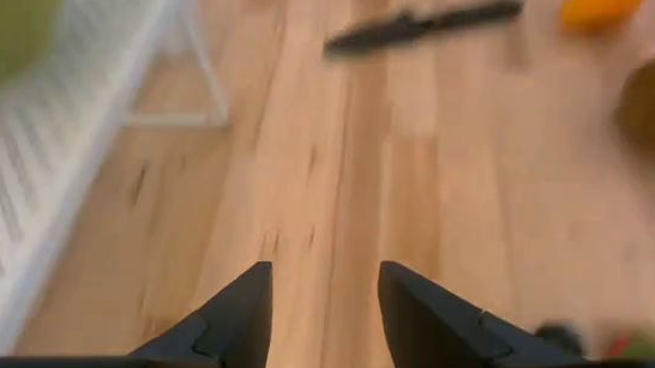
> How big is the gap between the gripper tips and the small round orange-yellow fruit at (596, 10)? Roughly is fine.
approximately 16 inches
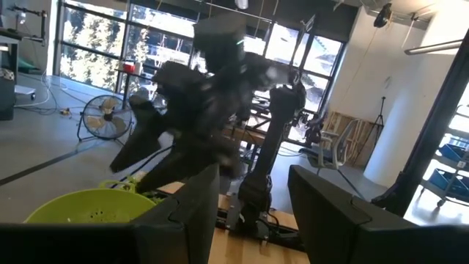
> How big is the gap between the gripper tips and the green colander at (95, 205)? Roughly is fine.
approximately 13 inches
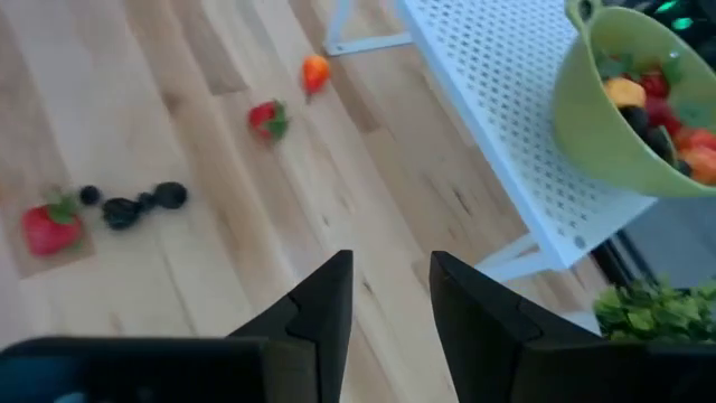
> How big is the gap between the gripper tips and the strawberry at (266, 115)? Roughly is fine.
approximately 11 inches
